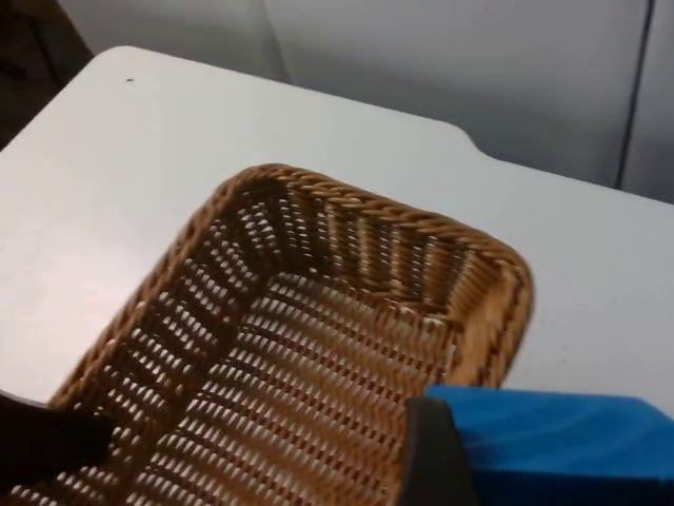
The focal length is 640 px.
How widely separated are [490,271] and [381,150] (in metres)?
0.289

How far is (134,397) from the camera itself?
15.06 inches

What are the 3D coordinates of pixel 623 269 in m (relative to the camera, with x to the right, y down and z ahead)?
(0.226, -0.002, 0.508)

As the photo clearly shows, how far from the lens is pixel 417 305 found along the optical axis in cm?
45.1

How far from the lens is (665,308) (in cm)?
48.3

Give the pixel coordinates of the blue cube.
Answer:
(558, 436)

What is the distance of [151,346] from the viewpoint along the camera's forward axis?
379 millimetres

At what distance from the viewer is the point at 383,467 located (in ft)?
1.312

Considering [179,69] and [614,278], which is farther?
[179,69]

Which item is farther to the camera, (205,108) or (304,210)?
(205,108)

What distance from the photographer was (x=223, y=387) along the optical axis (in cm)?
45.1

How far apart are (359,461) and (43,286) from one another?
37.4 centimetres

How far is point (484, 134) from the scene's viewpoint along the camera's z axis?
0.687 m

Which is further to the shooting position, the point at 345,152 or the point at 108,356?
the point at 345,152

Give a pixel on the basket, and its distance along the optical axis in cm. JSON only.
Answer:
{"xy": [317, 349], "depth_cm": 45.6}

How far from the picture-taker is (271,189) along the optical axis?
403 millimetres

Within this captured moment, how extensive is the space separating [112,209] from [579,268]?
448 millimetres

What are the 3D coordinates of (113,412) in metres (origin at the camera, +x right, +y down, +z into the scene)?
(-0.127, 0.081, 0.369)

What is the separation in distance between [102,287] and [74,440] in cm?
29.8
